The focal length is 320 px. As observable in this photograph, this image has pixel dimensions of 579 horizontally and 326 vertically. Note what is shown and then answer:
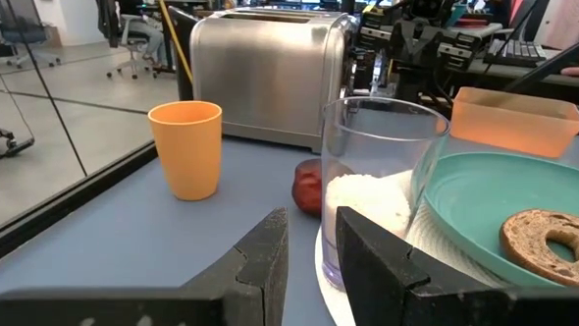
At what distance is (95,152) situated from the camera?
2.560 m

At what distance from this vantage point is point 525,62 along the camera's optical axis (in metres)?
0.889

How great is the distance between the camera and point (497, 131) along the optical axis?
0.561m

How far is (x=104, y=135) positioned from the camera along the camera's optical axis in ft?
9.449

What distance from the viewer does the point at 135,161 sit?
45.1 cm

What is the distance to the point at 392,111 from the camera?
0.254 metres

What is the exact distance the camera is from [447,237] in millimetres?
338

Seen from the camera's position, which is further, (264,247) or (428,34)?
(428,34)

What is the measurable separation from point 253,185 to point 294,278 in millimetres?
168

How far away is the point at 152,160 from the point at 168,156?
5.69 inches

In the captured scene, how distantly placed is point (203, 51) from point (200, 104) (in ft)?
0.468

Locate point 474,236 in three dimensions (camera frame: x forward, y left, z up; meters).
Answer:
(0.332, -0.195, -0.077)

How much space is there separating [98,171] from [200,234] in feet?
0.589

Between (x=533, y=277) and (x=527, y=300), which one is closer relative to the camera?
(x=527, y=300)

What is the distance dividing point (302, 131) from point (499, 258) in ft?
1.040

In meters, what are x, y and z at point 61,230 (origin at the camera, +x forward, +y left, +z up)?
(0.333, 0.242, -0.071)

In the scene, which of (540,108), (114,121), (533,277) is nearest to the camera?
(533,277)

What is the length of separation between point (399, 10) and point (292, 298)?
46.1 centimetres

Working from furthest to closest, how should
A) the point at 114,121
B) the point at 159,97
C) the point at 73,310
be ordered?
the point at 159,97
the point at 114,121
the point at 73,310

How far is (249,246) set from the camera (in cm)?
7.2

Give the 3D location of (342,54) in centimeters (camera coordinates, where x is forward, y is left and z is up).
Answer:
(45.9, -7.6, 15.6)

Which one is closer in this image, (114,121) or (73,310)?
(73,310)

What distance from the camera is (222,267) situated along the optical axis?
63mm
